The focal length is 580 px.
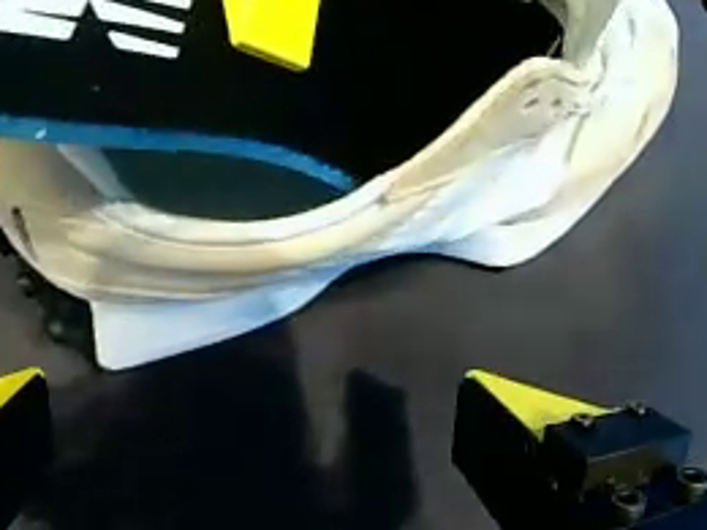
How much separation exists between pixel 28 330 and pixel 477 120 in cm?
16.2

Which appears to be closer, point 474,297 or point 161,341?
point 161,341

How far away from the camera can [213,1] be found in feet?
0.306

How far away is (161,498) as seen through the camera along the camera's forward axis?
176 mm

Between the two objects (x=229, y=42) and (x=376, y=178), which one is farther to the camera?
(x=376, y=178)

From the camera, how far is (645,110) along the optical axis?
0.670 feet

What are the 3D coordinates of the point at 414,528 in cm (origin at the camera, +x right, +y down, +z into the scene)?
(2.5, 9.7, 19.4)

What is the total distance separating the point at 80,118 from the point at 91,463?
0.146 meters

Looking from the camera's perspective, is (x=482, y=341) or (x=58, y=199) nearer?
(x=58, y=199)

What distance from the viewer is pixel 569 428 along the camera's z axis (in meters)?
0.088

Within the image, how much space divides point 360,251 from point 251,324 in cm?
7.1

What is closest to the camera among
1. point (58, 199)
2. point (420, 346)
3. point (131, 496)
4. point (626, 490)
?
point (626, 490)

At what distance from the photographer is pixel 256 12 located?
0.096 meters

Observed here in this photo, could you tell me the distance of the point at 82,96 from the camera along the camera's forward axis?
0.070 metres

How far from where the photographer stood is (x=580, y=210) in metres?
0.222

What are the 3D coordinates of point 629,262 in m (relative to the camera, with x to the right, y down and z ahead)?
(0.129, 0.003, 0.246)

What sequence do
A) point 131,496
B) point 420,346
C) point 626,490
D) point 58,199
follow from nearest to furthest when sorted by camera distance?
1. point 626,490
2. point 58,199
3. point 131,496
4. point 420,346

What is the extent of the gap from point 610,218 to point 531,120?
14.2 centimetres

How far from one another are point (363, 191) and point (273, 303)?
0.078 m

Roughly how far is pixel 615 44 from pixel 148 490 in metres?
0.222

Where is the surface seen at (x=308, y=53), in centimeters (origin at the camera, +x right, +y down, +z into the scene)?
(-0.8, -4.1, 10.6)

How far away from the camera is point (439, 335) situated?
0.708 feet

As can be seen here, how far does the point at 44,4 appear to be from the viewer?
6.5 centimetres
